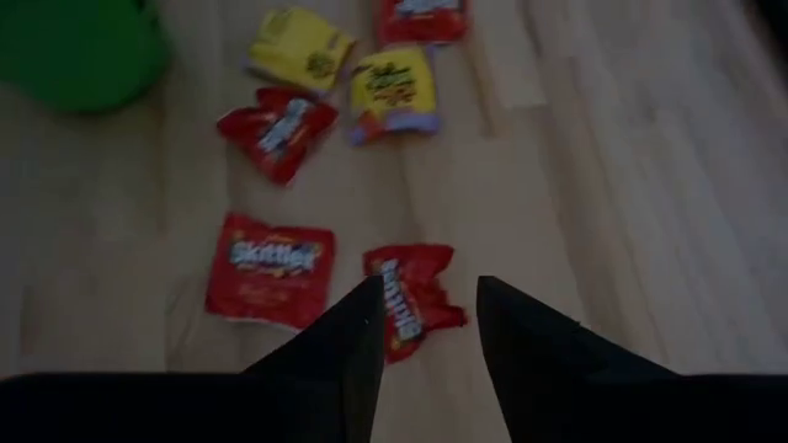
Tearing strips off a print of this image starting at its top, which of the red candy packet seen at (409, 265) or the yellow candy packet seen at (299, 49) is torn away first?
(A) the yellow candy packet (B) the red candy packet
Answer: (A)
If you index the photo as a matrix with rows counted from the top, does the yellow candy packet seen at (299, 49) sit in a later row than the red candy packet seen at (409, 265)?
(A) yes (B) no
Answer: (B)
